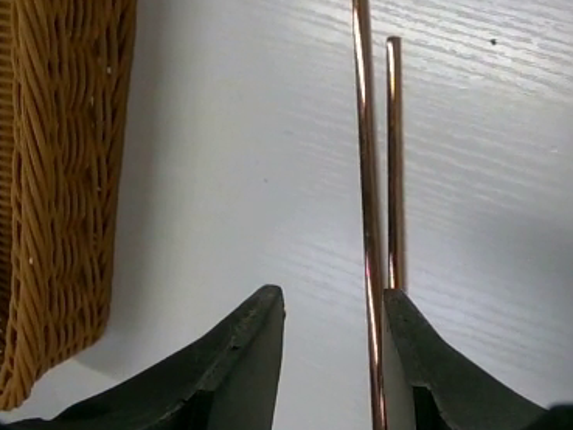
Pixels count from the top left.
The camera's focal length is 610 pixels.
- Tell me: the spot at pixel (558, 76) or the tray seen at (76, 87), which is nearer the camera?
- the spot at pixel (558, 76)
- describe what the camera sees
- Two thin shiny copper-coloured rods lie side by side on a white wood-grain surface, with a brown woven basket at the left and dark gripper fingers at the bottom.
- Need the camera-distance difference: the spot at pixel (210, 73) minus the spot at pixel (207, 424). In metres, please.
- 0.198 meters
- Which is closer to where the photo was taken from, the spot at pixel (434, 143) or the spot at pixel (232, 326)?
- the spot at pixel (232, 326)
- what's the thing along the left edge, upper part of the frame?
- It's a brown woven wicker-style basket, partly out of frame.
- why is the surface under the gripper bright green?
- It isn't green, it's white or pale grey.
